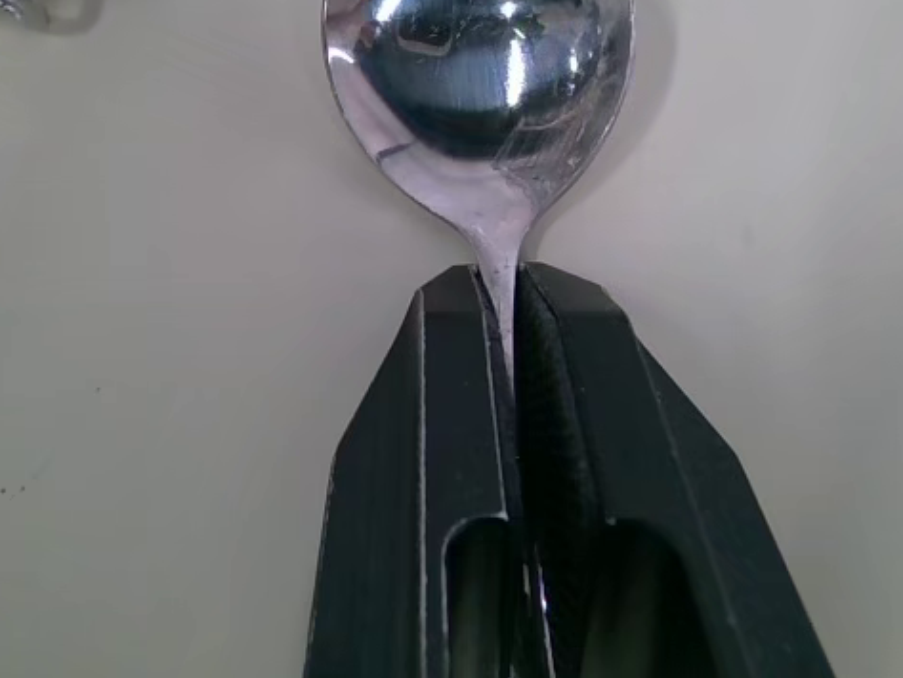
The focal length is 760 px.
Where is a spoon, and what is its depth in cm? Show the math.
Position in the image: (478, 0)
Endpoints: (325, 55), (594, 154)
Size in pixels = √((594 − 325)² + (154 − 55)²) = 287 px
Real size ≈ 3.8 cm
Distance = focal length × real size ÷ size in pixels = 760 × 3.8 ÷ 287 = 10.1 cm
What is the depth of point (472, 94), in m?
0.101
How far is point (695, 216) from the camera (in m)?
0.104
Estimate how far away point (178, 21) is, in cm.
11.8
